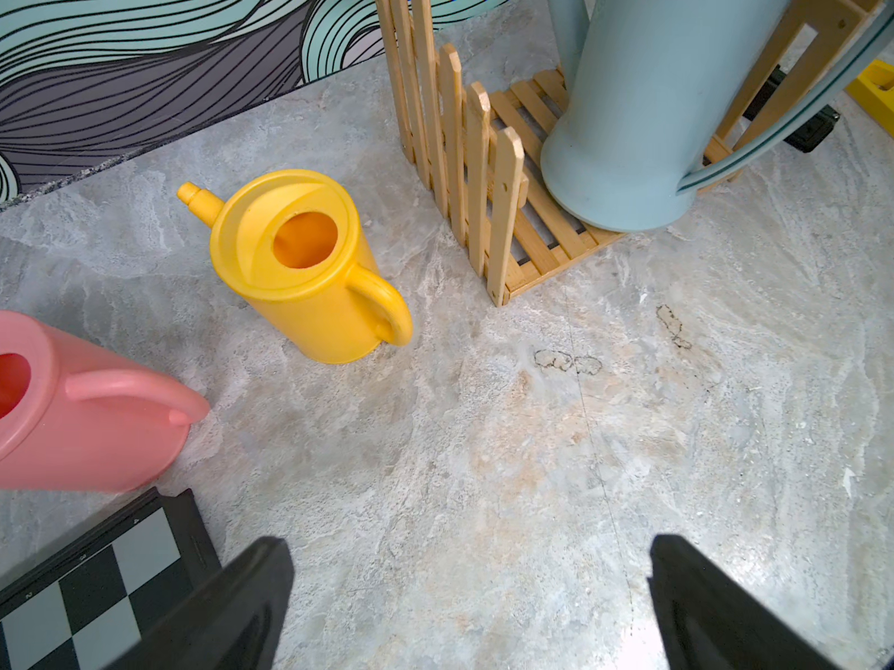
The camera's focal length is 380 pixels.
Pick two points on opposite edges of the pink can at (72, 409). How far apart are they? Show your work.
Physical span: about 9.6 cm
Endpoints: (70, 490), (74, 336)
Span in the image = sqrt((74 - 70)^2 + (490 - 336)^2) = 154 px
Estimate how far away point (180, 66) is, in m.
0.408
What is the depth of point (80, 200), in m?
0.398
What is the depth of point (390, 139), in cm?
42.1
